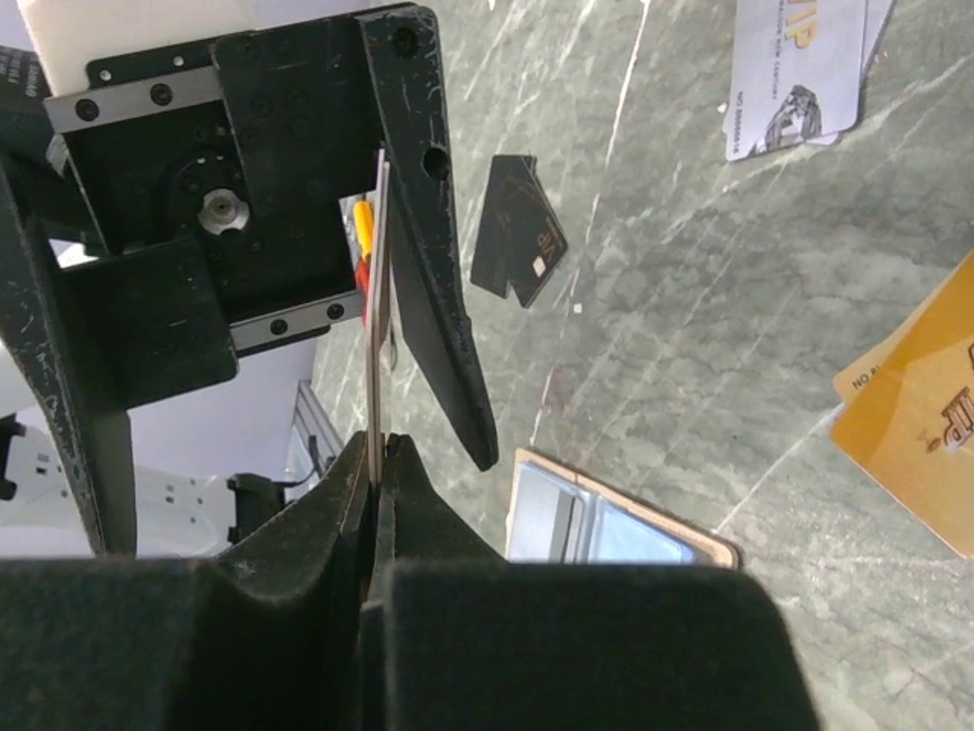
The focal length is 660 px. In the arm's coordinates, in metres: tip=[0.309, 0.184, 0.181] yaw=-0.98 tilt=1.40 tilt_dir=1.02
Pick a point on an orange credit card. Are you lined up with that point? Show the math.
Orange credit card: pixel (941, 422)
Going straight down, the gripper lands at: (871, 467)
Offset right in the image ~ 0.023 m
Offset up in the image ~ 0.011 m
Image right, in the arm's axes = (cos(yaw), sin(yaw)) = (cos(-0.98), sin(-0.98)) = (0.557, -0.830)
Image up, in the arm's axes = (-sin(yaw), cos(yaw)) = (0.830, 0.557)
Move = offset right * image right + offset up * image up = 0.023 * (0.557, -0.830) + 0.011 * (0.830, 0.557) = (0.022, -0.013) m
Target = tip + move = (0.309, 0.184) + (0.022, -0.013) = (0.331, 0.171) m
Length of the move = sqrt(0.022**2 + (-0.013)**2) = 0.026 m
Lined up (within 0.02 m)? 0.026 >= 0.02, so no
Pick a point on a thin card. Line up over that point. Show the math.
Thin card: pixel (798, 38)
Going straight down, the gripper lands at: (871, 467)
Offset right in the image ~ 0.001 m
Offset up in the image ~ 0.159 m
Image right, in the arm's axes = (cos(yaw), sin(yaw)) = (cos(-0.98), sin(-0.98)) = (0.557, -0.830)
Image up, in the arm's axes = (-sin(yaw), cos(yaw)) = (0.830, 0.557)
Move = offset right * image right + offset up * image up = 0.001 * (0.557, -0.830) + 0.159 * (0.830, 0.557) = (0.133, 0.088) m
Target = tip + move = (0.309, 0.184) + (0.133, 0.088) = (0.442, 0.272) m
Length of the move = sqrt(0.133**2 + 0.088**2) = 0.159 m
Lined up before moving (within 0.02 m)? 0.159 >= 0.02, so no
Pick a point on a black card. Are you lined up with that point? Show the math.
Black card: pixel (519, 247)
Going straight down, the gripper lands at: (871, 467)
Offset right in the image ~ -0.194 m
Offset up in the image ~ 0.152 m
Image right, in the arm's axes = (cos(yaw), sin(yaw)) = (cos(-0.98), sin(-0.98)) = (0.557, -0.830)
Image up, in the arm's axes = (-sin(yaw), cos(yaw)) = (0.830, 0.557)
Move = offset right * image right + offset up * image up = -0.194 * (0.557, -0.830) + 0.152 * (0.830, 0.557) = (0.018, 0.246) m
Target = tip + move = (0.309, 0.184) + (0.018, 0.246) = (0.327, 0.430) m
Length of the move = sqrt(0.018**2 + 0.246**2) = 0.247 m
Lined up (within 0.02 m)? 0.247 >= 0.02, so no
